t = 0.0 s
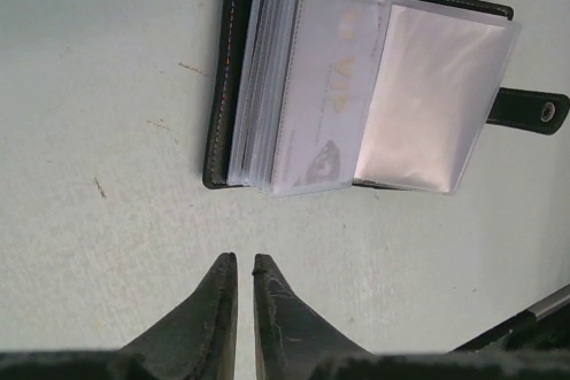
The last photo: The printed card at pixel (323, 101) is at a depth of 23.0 cm.
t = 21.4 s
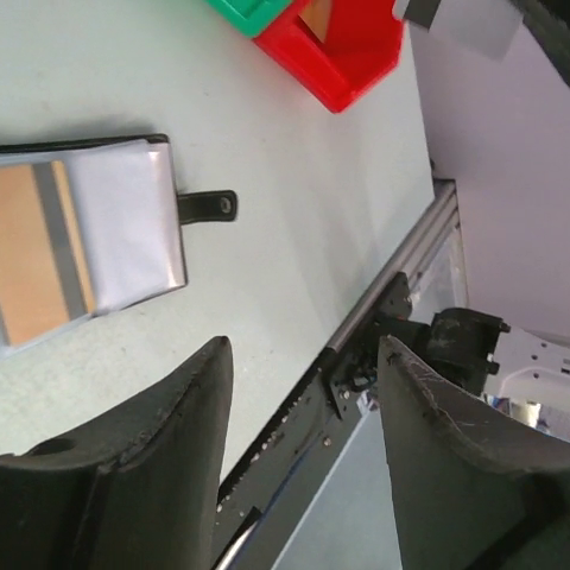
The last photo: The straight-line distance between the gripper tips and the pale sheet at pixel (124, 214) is 20.5 cm.
